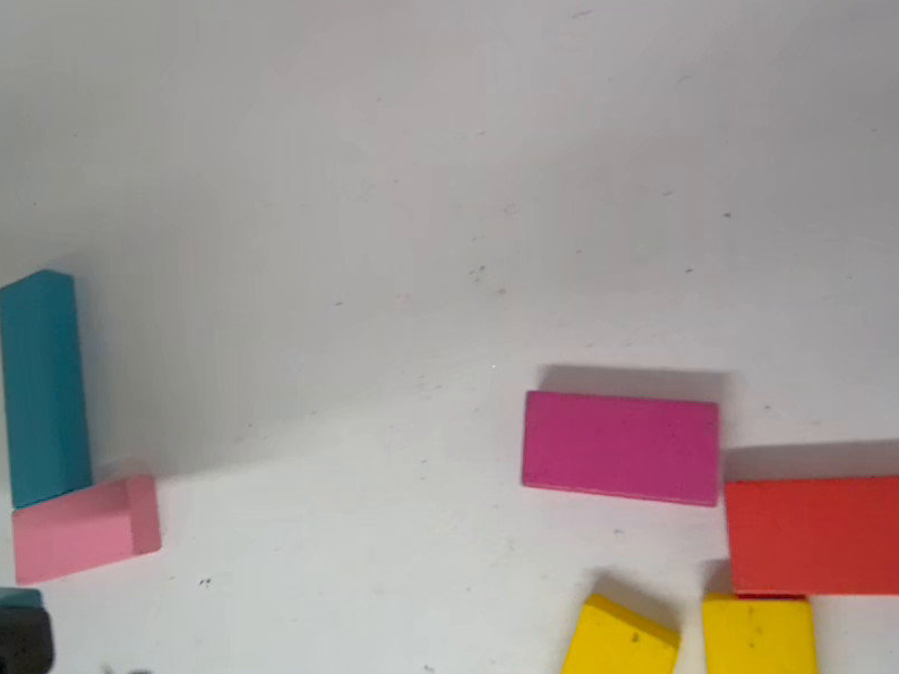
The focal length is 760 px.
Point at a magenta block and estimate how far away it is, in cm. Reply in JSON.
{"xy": [604, 445], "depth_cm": 23.5}
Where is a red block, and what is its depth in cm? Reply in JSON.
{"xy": [815, 535], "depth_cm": 21.5}
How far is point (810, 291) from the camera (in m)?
0.237
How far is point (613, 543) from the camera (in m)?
0.243
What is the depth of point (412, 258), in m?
0.280
